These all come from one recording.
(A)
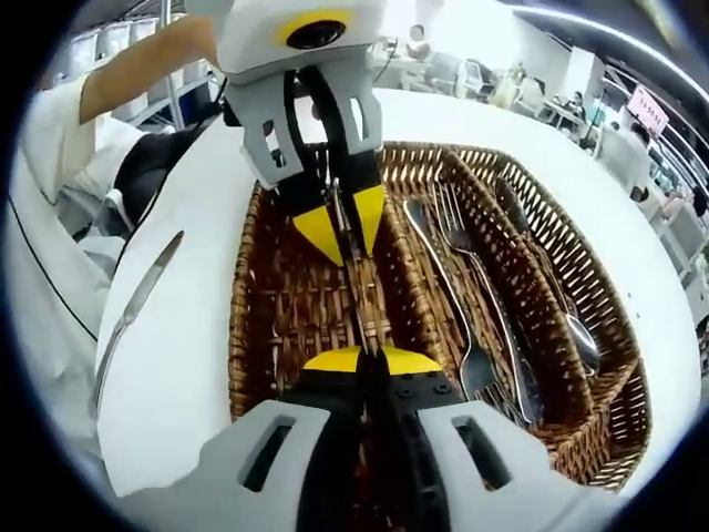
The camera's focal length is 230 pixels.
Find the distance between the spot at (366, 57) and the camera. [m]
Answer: 0.099
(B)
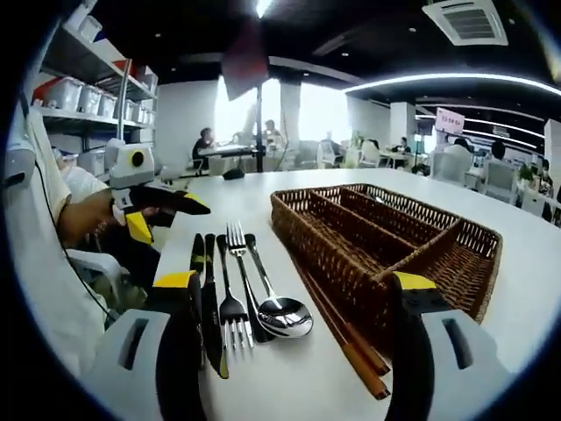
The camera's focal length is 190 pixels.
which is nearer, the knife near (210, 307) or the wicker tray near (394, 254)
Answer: knife
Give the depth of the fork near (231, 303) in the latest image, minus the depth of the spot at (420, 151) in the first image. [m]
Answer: -0.052
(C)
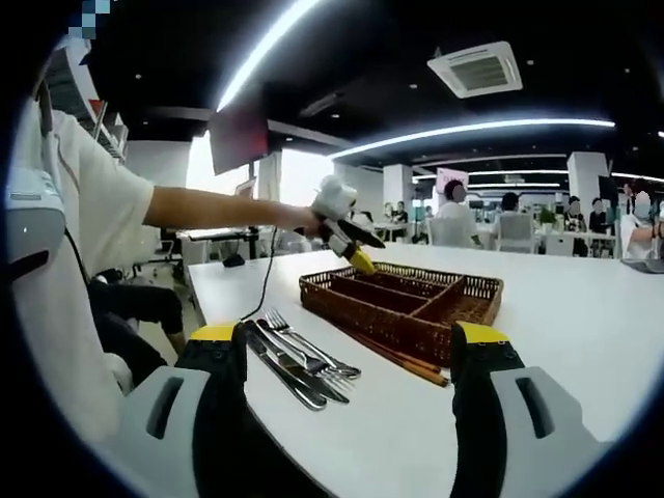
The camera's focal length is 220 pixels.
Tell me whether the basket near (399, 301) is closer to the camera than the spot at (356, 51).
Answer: Yes.
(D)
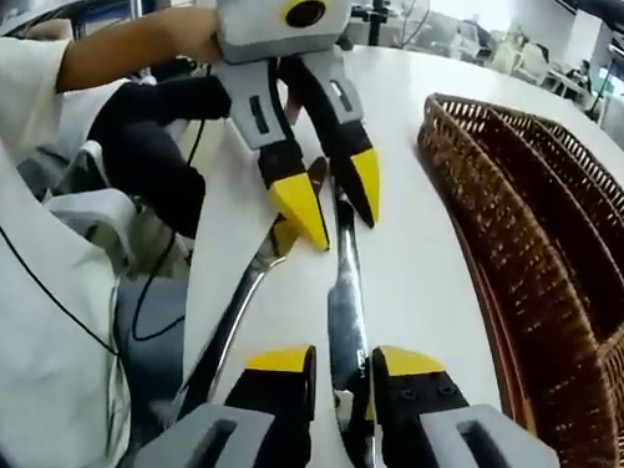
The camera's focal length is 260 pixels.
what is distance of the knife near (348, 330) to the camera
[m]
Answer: 0.131
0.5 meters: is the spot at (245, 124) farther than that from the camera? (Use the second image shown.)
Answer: Yes.
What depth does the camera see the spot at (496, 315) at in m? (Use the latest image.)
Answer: 0.126
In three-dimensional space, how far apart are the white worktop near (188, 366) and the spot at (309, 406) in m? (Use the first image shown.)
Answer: 0.112
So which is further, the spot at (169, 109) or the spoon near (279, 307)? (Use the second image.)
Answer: spot at (169, 109)
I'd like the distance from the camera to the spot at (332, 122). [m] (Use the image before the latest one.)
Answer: 4.062
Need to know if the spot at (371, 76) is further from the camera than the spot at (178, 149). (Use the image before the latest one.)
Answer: No.
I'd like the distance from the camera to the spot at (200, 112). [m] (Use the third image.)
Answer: 2.840
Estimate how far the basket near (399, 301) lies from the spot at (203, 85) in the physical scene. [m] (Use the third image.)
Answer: 3.746
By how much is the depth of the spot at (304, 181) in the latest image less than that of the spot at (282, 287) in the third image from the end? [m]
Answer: 0.029
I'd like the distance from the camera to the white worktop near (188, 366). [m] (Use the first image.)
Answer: 0.107
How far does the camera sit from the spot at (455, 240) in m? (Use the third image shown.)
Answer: 2.095
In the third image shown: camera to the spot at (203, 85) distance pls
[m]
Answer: 2.270
